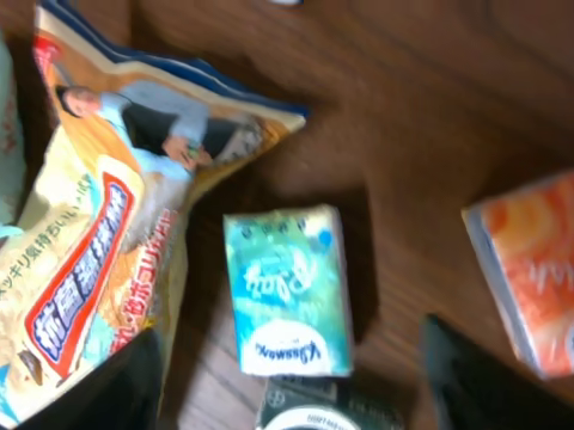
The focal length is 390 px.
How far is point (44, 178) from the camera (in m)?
0.20
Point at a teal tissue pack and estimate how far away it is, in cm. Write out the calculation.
Pixel: (282, 243)
Edges: (280, 211), (297, 374)
Size in the image = √((297 - 280)² + (374 - 211)²) = 164 px
Actual size ≈ 7.1 cm
Depth = focal length · actual size / size in the image = 390 · 7.1 / 164 = 16.9 cm
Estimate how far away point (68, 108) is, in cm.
16.1
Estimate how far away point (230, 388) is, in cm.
20.4
